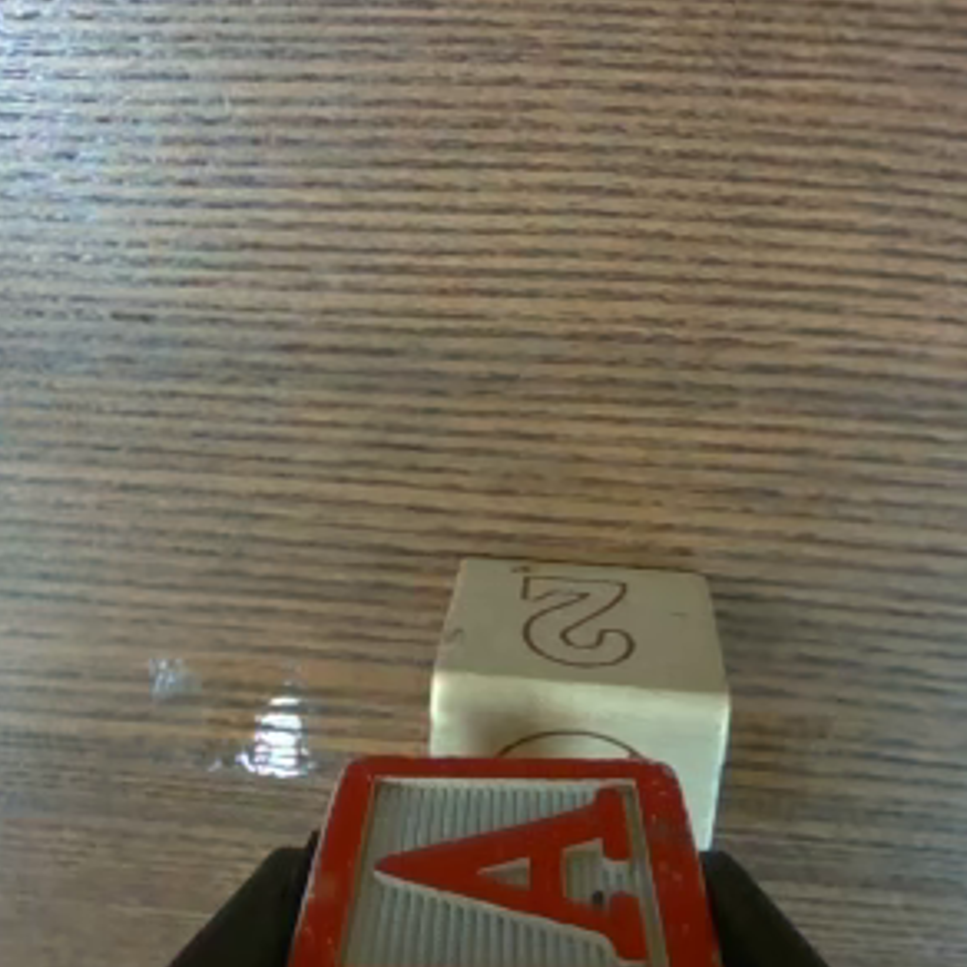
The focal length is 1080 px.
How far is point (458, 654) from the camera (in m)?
0.113
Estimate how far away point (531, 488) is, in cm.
13.1
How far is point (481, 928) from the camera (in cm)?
7.5
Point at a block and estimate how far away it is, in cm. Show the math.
Location: (581, 667)
Edge pixels: (435, 665), (725, 715)
Apparent span = √((725 − 435)² + (715 − 665)²) = 294 px
Actual span ≈ 3.0 cm
Depth = focal length × actual span / apparent span = 1080 × 3.0 / 294 = 11.0 cm
